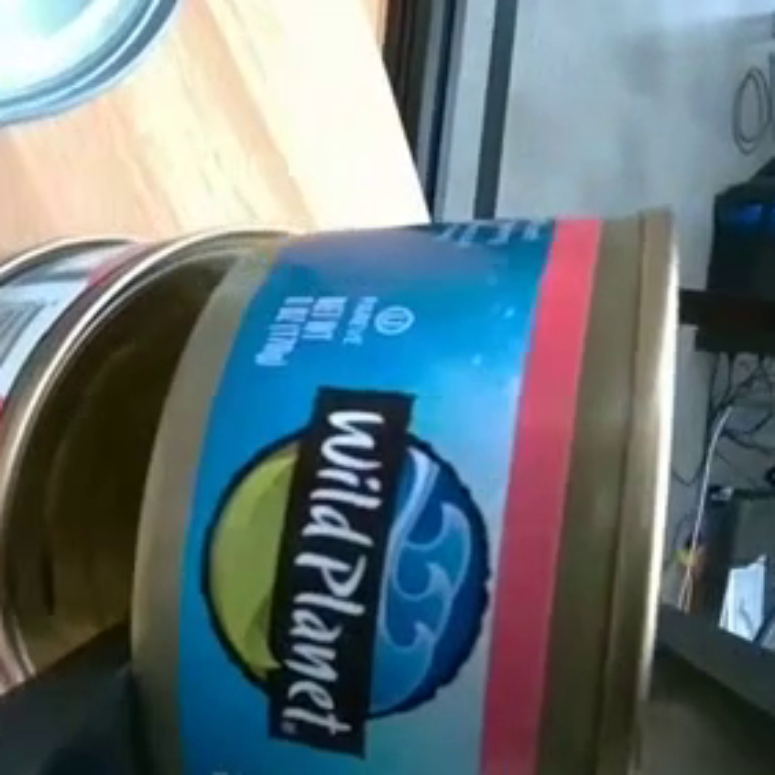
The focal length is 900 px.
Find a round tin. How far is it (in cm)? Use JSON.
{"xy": [405, 518], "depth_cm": 7.8}
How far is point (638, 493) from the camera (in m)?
0.074
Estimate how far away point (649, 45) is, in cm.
207.9
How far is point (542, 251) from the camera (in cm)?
8.5
